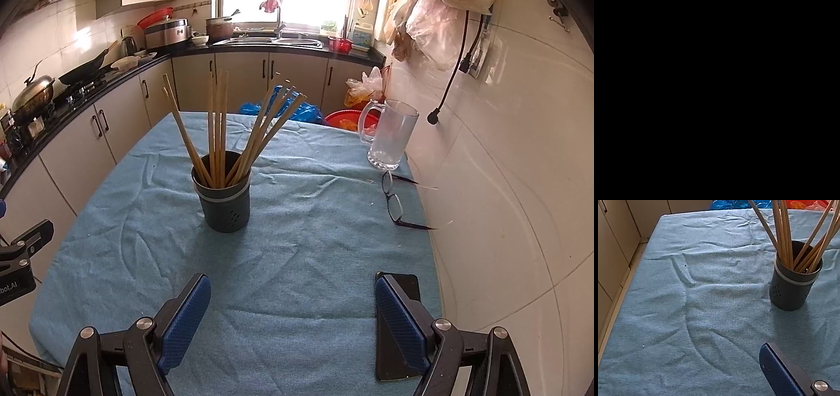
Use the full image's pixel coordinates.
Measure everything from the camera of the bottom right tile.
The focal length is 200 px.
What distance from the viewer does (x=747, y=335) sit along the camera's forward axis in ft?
1.071

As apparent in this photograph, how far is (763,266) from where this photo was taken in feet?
1.393

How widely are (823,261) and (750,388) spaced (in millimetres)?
332

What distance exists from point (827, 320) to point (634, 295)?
15.48 inches

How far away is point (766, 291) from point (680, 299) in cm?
16.9

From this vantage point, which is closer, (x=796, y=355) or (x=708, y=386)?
(x=708, y=386)

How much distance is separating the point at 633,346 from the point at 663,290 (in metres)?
0.134

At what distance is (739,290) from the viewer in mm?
385

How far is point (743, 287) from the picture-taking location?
15.30 inches

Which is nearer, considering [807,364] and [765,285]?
[807,364]

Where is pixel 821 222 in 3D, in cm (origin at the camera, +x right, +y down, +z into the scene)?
(17.7, -11.9, 28.0)

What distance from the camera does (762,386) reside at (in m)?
0.270

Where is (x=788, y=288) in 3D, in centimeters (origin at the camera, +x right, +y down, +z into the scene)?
(11.4, -1.4, 30.6)

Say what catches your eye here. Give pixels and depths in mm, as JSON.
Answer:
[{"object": "dark grey utensil holder", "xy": [795, 281], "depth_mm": 288}, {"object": "blue tablecloth", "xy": [712, 330], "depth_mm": 335}]

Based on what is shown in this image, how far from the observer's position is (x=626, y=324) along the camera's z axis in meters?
0.345

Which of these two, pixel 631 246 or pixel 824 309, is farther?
pixel 631 246

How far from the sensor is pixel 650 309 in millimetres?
367

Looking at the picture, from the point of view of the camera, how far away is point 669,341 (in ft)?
1.069
